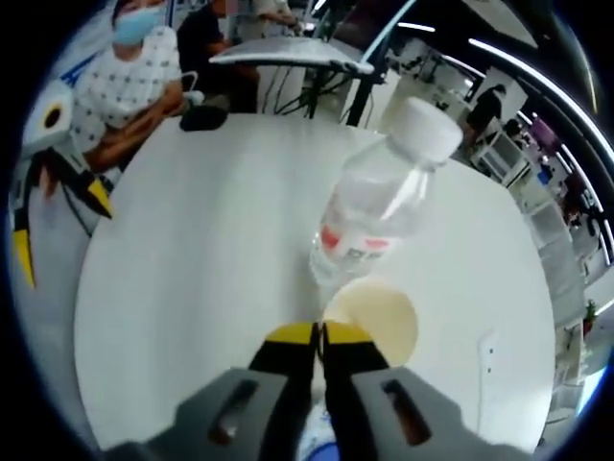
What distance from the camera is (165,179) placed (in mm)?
224

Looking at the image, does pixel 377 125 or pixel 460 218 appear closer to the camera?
pixel 460 218

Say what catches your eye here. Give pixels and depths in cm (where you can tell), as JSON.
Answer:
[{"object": "cream paper cup", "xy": [376, 317]}, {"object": "seated person", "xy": [134, 82]}, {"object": "clear water bottle", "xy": [379, 206]}, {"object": "round white table", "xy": [192, 288], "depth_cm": 16.7}]

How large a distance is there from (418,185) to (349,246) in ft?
0.184

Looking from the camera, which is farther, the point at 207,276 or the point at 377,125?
the point at 377,125

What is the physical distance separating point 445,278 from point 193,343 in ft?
1.042

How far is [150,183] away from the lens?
0.214 metres

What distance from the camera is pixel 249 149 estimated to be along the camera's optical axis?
28.6cm

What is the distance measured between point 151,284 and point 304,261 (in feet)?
0.572

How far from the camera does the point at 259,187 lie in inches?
9.80

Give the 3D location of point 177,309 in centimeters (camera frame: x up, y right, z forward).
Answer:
(-7.5, -13.7, 15.2)

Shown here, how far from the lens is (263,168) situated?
10.57 inches

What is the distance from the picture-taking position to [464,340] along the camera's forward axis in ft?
0.632

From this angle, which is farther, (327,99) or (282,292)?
(327,99)

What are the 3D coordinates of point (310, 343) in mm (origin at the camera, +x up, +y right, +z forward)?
(-55, -3, 91)

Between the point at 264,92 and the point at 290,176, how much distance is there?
1.296 m

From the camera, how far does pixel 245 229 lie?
21.5 cm

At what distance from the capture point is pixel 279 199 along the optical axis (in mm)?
246
